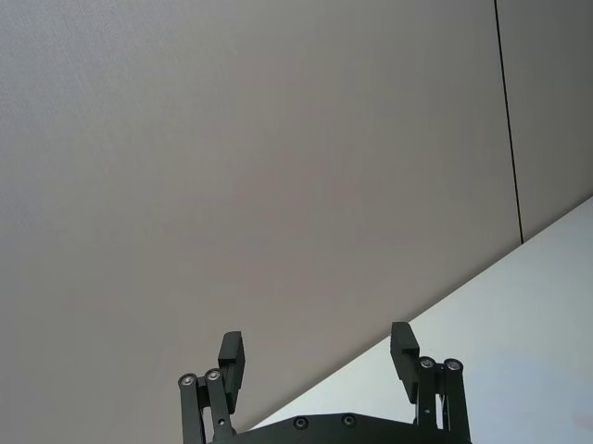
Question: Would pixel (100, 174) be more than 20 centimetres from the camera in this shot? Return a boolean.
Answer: True

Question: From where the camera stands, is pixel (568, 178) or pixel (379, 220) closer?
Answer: pixel (379, 220)

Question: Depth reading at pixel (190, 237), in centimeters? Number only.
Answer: 28.9

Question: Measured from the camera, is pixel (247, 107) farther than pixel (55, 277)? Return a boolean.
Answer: True

